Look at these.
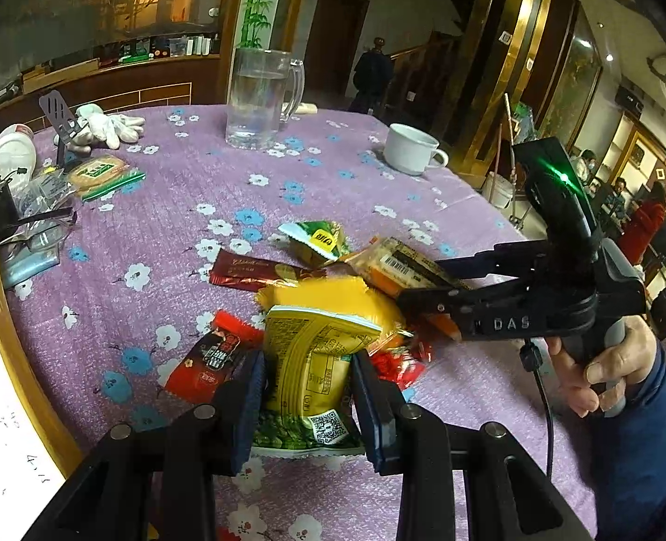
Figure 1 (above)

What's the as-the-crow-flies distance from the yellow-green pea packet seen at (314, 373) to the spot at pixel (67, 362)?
My estimate is 157 mm.
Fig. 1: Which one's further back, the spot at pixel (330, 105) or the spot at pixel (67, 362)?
It's the spot at pixel (330, 105).
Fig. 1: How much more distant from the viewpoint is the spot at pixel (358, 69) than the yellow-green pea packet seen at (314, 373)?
By about 2503 mm.
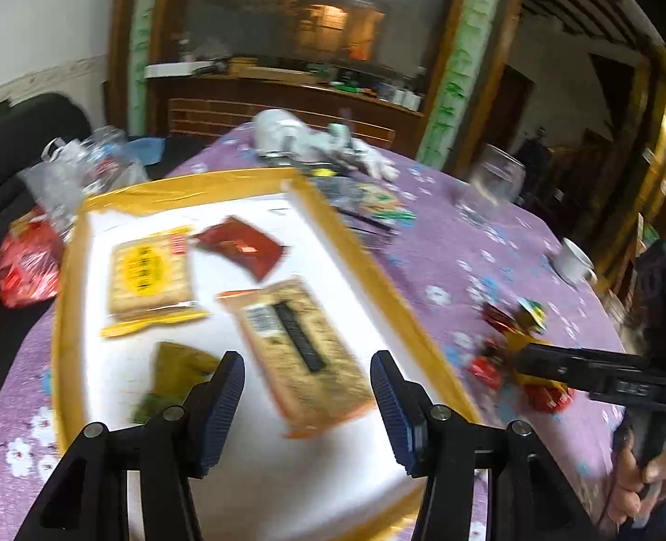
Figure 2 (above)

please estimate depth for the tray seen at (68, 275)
Close to 151 mm.
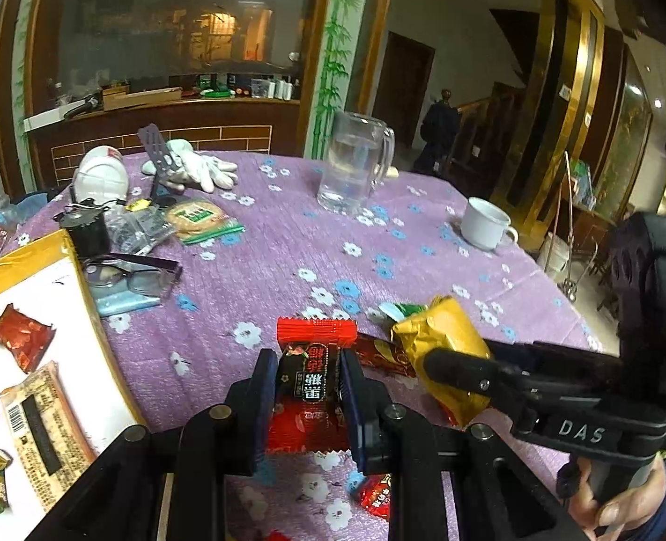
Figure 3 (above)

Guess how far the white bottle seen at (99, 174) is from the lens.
Roughly 274 mm.
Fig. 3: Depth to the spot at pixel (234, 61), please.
About 934 mm.
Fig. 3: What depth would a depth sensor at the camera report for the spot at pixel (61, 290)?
183 mm.
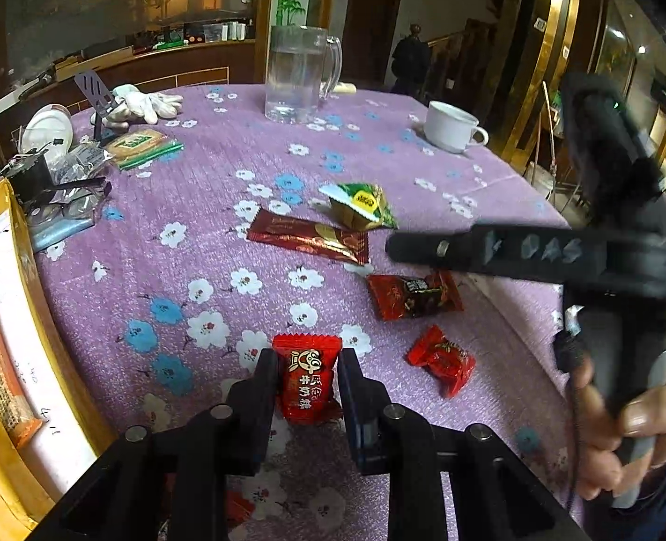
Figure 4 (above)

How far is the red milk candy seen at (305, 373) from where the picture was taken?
It's about 110 mm away.
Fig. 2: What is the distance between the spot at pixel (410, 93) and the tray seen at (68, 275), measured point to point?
Around 1246 mm.
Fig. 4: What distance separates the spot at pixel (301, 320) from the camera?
Roughly 163 mm.
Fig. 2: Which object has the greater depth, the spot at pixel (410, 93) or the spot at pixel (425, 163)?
I'd go with the spot at pixel (425, 163).
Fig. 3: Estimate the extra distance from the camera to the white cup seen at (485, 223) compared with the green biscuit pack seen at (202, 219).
I'd say 105 mm.
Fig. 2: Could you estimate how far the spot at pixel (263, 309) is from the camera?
196 mm from the camera.
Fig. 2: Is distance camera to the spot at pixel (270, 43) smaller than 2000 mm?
Yes.
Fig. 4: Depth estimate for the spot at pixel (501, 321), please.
Maybe 191 mm.
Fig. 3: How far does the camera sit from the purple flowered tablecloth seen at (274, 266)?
Around 299 mm.
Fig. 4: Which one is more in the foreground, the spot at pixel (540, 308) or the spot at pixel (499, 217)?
It's the spot at pixel (540, 308).
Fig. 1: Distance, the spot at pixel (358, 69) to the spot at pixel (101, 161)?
Somewhere around 3185 mm.
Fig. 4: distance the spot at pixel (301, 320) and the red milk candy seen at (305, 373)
It's about 55 mm.
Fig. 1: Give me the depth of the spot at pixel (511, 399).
That's 186 mm.
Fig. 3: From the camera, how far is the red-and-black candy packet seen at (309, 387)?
Depth: 108 mm.
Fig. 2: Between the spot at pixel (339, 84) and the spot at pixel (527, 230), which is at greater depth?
the spot at pixel (339, 84)
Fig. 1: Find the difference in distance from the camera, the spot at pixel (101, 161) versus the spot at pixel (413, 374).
Close to 78 mm.
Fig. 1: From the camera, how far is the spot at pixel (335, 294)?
Roughly 174 mm from the viewpoint.
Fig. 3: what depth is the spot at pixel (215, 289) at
It's about 254 mm away.
